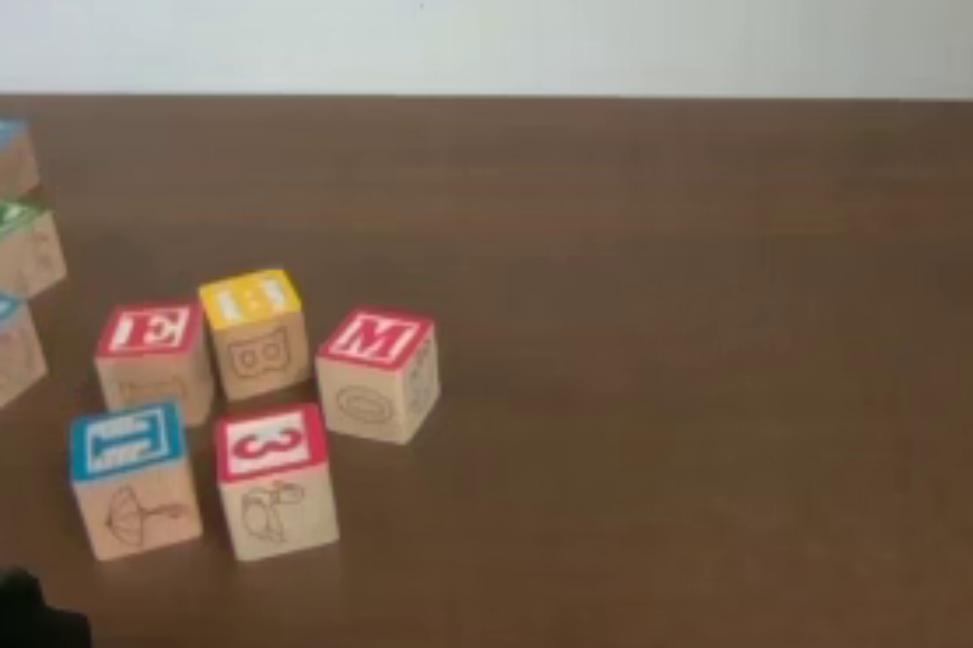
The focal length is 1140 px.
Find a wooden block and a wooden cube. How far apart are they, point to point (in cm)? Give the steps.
Wooden block: at (383, 352), depth ≈ 36.9 cm
Wooden cube: at (134, 492), depth ≈ 32.3 cm
Offset in the image plane ≈ 7.1 cm
Depth offset = 36.9 − 32.3 = 4.6 cm
Straight-line distance = √(offset in the image plane² + depth offset²) = √(7.1² + 4.6²) = 8.5 cm
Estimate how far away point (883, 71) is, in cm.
62.4
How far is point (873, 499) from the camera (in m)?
0.35
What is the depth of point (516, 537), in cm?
33.9
